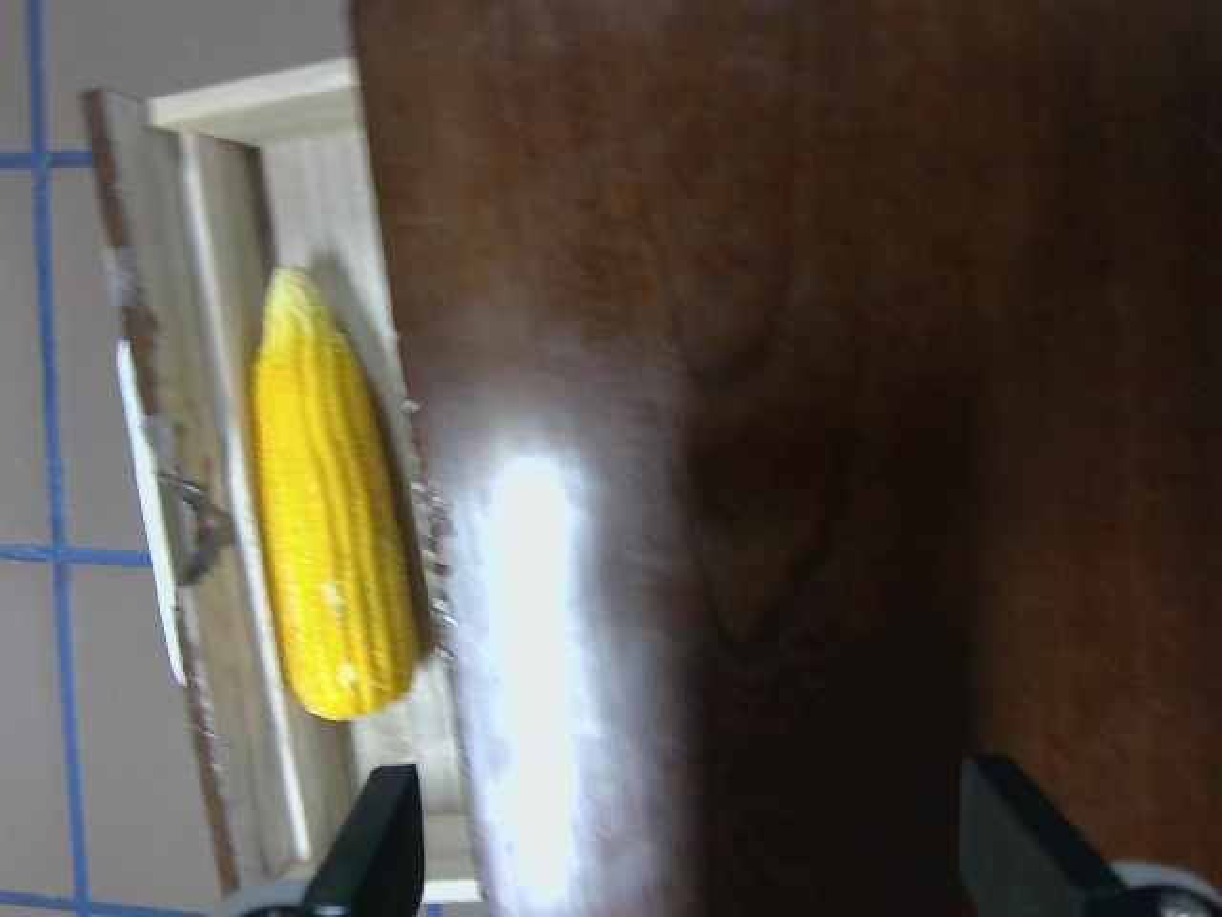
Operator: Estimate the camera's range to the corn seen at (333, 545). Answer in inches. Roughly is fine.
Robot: That's 13 in.
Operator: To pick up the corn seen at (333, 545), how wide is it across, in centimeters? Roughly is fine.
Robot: That'd be about 5 cm.
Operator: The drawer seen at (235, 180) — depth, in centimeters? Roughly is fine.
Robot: Its depth is about 36 cm.
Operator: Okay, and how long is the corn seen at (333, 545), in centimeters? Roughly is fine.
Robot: I'd put the corn seen at (333, 545) at 18 cm.
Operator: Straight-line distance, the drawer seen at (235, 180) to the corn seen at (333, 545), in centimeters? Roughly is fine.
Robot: Estimated: 16 cm.
